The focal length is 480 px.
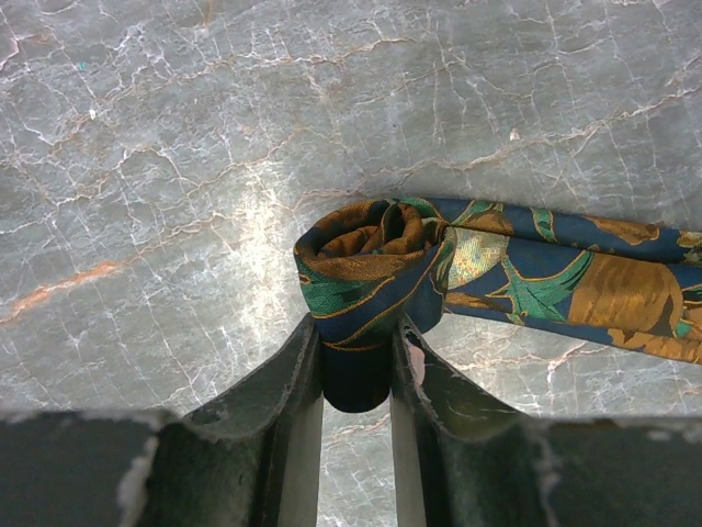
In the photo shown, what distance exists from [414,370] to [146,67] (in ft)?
0.556

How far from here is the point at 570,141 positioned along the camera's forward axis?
0.644ft

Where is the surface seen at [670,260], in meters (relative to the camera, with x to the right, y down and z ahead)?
(0.137, -0.001, 0.198)

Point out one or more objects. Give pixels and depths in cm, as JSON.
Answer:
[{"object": "small coil", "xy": [368, 264], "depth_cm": 11.9}]

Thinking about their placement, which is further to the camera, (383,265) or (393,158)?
(393,158)

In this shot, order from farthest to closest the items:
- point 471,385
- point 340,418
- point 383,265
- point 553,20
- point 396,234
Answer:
point 340,418, point 553,20, point 396,234, point 383,265, point 471,385

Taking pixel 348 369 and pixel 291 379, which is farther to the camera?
pixel 348 369

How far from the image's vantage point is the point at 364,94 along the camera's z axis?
194 mm

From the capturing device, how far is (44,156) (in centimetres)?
20.0

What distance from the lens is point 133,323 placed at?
213 mm

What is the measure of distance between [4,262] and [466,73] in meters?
0.213

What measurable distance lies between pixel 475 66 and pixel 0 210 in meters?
0.209

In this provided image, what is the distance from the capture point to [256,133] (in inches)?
7.77

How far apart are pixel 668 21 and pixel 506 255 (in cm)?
11.5

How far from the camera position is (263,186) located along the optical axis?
20.1 cm

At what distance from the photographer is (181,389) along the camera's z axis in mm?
219

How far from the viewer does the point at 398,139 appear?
7.76 inches

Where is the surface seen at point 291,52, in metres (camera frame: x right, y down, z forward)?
(-0.024, -0.085, 0.191)
